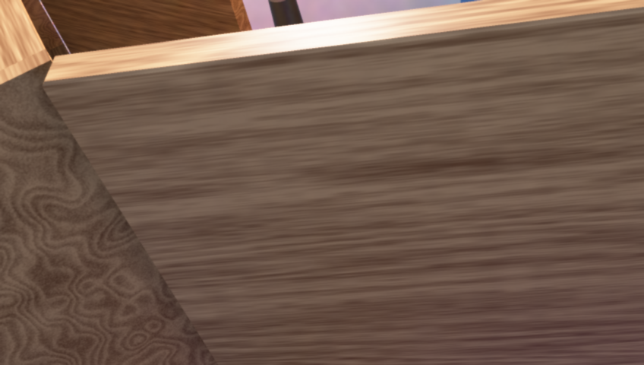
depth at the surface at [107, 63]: 9.1 inches
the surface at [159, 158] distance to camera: 10.0 inches
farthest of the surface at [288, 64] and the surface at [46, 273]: the surface at [46, 273]
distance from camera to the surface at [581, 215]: 10.4 inches
